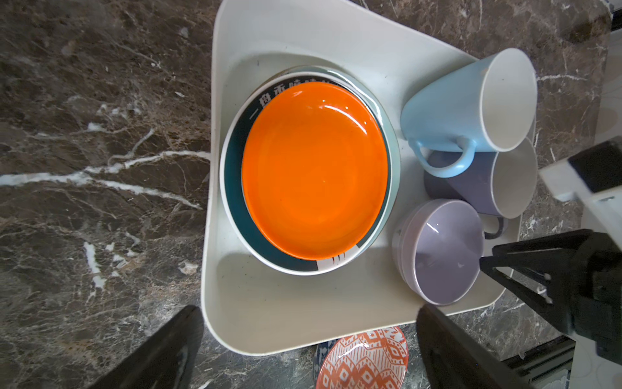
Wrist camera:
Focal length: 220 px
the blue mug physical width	8.1 centimetres.
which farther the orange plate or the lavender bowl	The lavender bowl.
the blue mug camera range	19.0 centimetres.
